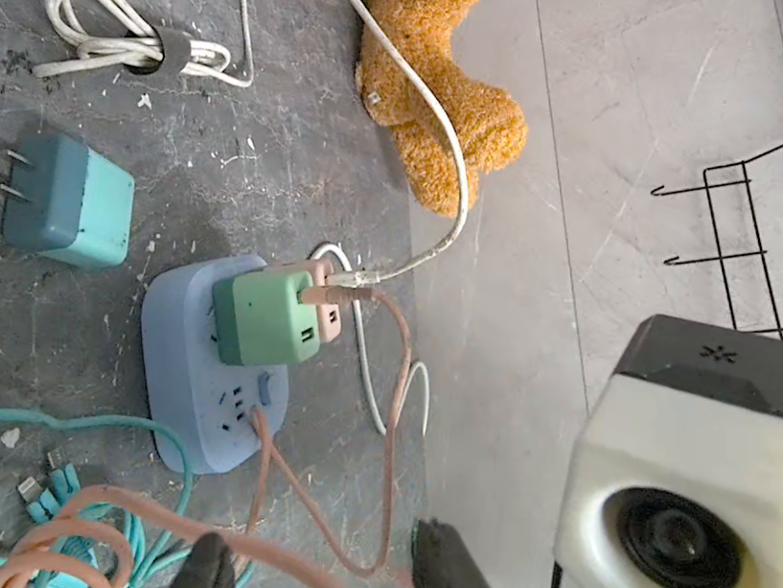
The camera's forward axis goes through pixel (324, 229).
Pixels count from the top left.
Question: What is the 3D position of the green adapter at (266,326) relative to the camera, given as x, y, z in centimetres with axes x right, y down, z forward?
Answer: (-2.8, 5.1, 30.9)

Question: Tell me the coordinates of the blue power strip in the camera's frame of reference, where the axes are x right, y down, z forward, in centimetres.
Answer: (-5.8, 8.2, 30.8)

